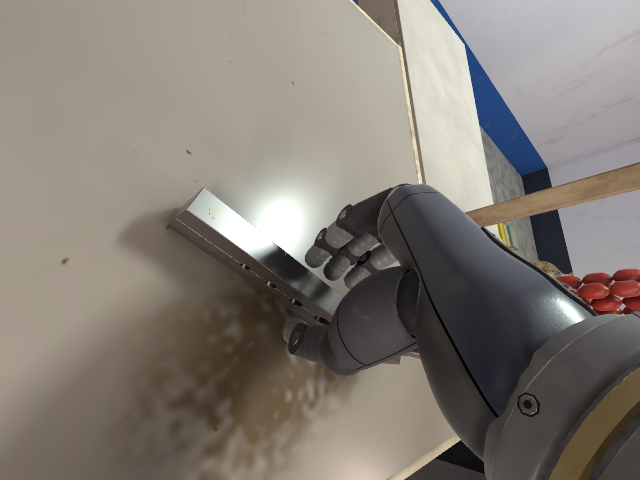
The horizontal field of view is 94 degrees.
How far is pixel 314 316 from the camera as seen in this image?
0.21 meters

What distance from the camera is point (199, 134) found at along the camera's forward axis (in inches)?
7.60

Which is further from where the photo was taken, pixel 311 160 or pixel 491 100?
pixel 491 100

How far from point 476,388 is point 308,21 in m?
0.35

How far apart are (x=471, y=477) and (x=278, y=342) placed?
0.64 m

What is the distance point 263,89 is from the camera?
0.788 feet

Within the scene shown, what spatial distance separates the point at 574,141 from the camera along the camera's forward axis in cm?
202.2

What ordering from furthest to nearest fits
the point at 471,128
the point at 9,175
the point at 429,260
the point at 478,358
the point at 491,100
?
the point at 491,100
the point at 471,128
the point at 9,175
the point at 429,260
the point at 478,358

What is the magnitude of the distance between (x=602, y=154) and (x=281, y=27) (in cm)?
270.7

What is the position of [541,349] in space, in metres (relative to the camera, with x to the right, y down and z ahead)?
(0.046, 0.023, 0.062)

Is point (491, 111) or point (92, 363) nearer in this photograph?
point (92, 363)

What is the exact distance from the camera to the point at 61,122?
0.14 metres

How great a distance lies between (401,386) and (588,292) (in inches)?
14.91

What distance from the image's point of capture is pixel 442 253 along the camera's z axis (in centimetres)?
9.1

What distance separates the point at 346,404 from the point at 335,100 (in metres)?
0.28

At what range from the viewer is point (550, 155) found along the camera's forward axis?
2169 millimetres

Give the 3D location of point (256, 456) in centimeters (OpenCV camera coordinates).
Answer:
(-3.6, 12.4, 17.1)

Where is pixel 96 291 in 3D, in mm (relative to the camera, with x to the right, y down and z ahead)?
(-104, 24, 139)

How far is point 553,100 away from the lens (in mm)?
1730

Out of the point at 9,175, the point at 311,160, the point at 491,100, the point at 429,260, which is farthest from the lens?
the point at 491,100

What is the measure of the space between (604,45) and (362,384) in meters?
2.06

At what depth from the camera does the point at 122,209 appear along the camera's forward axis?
15.4 cm
